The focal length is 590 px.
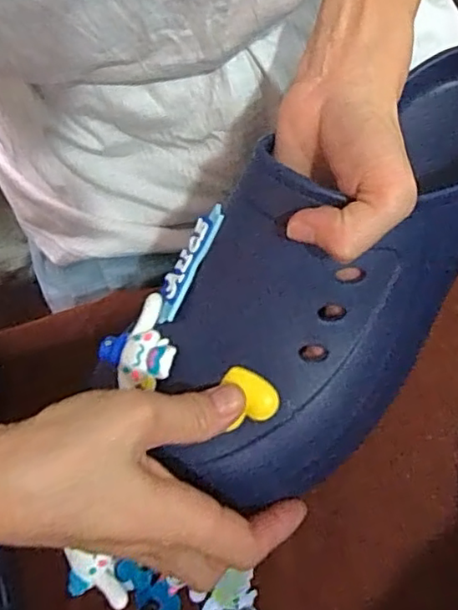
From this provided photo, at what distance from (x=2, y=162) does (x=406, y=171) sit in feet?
1.242

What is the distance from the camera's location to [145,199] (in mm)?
439

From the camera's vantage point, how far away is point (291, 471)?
308 mm

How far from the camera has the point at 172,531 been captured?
0.842ft

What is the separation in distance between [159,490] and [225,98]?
237 mm

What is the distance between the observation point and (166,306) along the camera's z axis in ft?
1.024

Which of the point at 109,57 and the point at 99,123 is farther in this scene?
the point at 99,123

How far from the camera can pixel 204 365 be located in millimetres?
301

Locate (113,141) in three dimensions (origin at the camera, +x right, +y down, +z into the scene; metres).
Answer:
(-0.079, -0.116, 0.414)

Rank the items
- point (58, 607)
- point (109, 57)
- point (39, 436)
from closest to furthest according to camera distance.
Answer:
point (39, 436) → point (109, 57) → point (58, 607)

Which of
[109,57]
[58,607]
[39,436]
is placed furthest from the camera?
[58,607]

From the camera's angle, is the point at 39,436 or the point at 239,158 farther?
the point at 239,158

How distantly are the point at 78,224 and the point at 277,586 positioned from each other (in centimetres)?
27.7

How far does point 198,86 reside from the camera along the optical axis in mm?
370

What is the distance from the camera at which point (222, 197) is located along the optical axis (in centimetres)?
42.3

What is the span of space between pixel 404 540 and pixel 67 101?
0.341m

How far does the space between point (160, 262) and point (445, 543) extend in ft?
0.860

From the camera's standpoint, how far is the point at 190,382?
0.302 m

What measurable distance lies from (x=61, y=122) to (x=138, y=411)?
0.783 ft

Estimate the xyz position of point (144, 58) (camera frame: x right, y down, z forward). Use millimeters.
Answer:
(-49, -144, 335)

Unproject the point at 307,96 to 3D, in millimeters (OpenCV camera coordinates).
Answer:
(36, -97, 261)

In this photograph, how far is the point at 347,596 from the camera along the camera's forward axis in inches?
14.04
